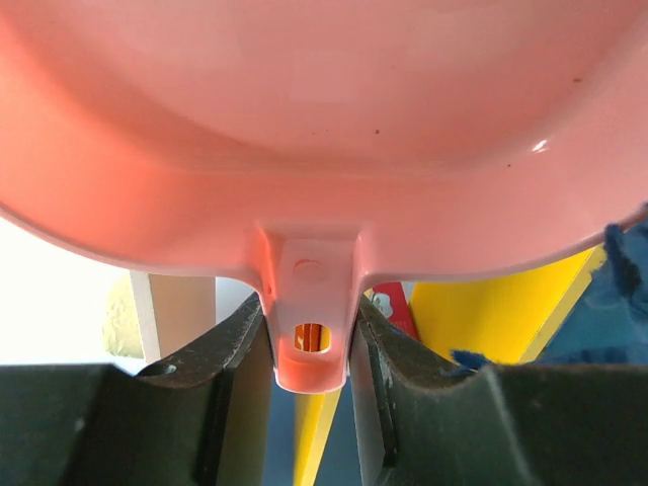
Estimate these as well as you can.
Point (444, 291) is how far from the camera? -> 41.2 cm
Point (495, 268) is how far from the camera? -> 9.2 cm
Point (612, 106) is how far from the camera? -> 8.8 cm
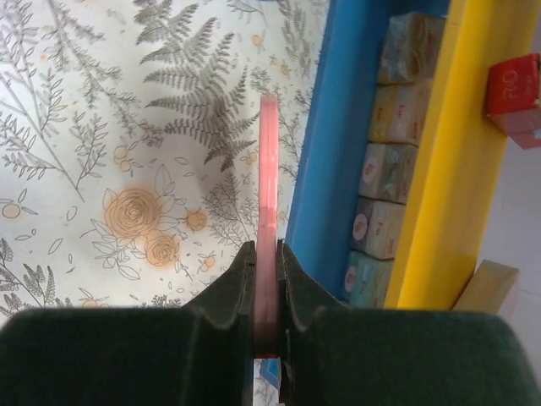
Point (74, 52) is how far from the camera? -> 21.3 cm
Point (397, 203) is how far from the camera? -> 40.4 cm
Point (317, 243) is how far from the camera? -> 40.4 cm
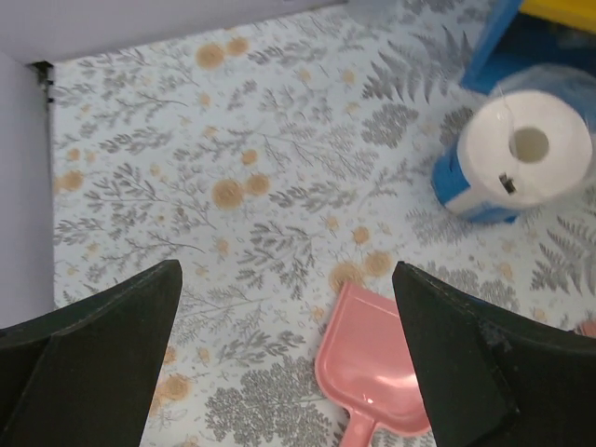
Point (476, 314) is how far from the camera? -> 9.1 cm
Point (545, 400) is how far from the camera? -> 6.2 cm
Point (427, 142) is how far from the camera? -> 44.8 cm
